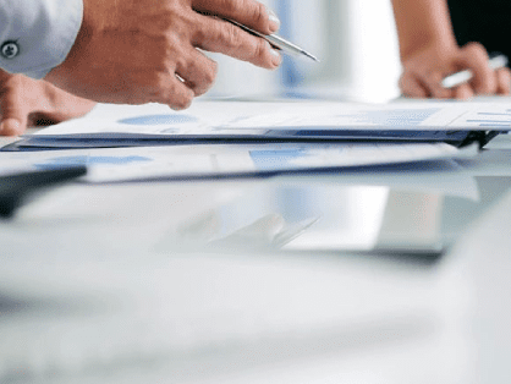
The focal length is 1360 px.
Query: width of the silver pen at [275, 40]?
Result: Roughly 0.4 inches.
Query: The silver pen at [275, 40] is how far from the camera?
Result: Roughly 38.6 inches.
